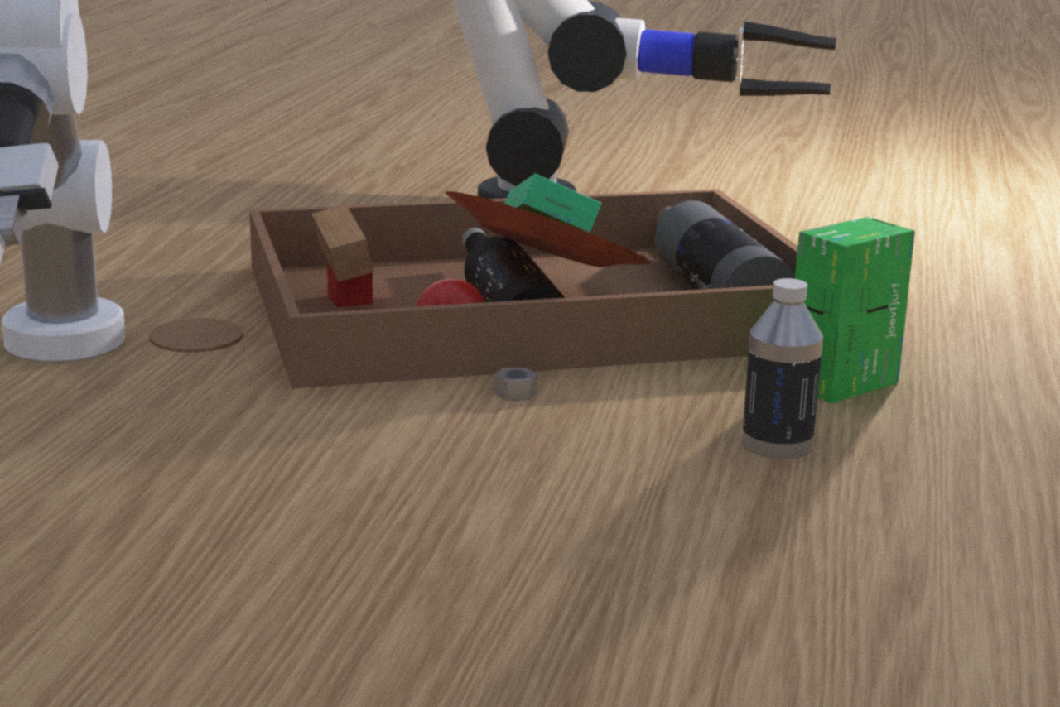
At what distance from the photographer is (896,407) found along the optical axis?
165.7 centimetres

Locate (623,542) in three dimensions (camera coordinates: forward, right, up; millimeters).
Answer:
(1366, 77, -155)

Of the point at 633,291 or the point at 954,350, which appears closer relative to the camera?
the point at 954,350

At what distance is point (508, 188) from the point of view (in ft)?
7.430

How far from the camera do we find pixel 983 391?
1.703 m

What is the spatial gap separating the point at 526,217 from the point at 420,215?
32.9cm

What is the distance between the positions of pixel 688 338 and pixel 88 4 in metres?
2.570

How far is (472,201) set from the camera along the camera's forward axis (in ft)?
5.851

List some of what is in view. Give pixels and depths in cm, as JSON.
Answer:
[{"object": "coaster", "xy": [195, 334], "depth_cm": 179.3}, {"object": "bottle", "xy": [782, 377], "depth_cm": 150.4}]

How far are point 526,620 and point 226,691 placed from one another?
231 mm

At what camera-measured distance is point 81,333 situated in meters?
1.710

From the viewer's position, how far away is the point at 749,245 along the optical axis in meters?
1.856

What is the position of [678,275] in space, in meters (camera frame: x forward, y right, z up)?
(2.037, 0.182, 0.096)

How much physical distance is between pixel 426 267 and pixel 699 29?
1.909 metres

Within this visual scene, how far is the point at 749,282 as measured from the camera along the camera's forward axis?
182.6 centimetres

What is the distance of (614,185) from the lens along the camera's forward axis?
96.23 inches

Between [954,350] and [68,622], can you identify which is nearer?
[68,622]
